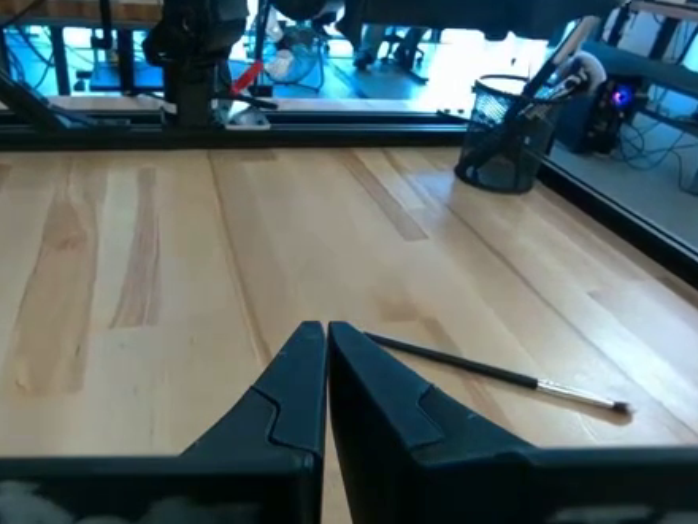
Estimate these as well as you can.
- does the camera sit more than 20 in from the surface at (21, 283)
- No
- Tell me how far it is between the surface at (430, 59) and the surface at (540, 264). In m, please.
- roughly 4.230 m
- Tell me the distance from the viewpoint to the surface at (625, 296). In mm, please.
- Looks like 412 mm.
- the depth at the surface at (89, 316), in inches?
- I'd estimate 11.7 in.
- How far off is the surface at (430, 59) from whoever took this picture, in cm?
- Approximately 429.5 cm.
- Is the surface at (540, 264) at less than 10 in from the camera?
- No
